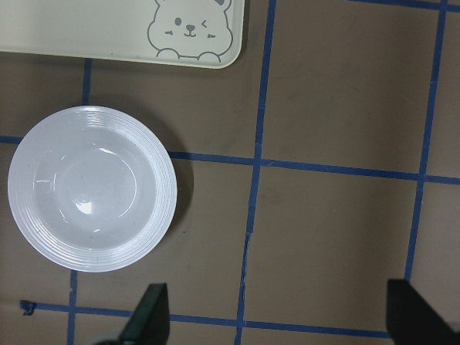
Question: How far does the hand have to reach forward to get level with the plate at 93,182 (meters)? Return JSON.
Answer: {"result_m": 0.343}

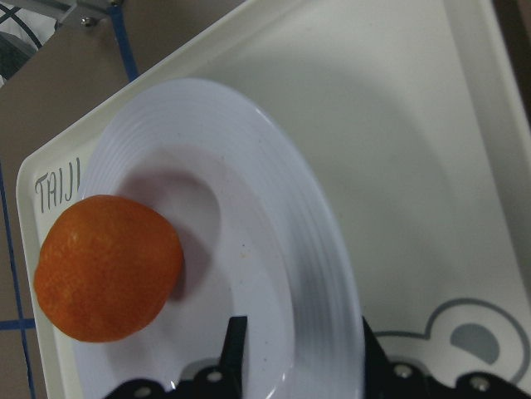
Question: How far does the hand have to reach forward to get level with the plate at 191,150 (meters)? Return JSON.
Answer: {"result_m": 0.036}

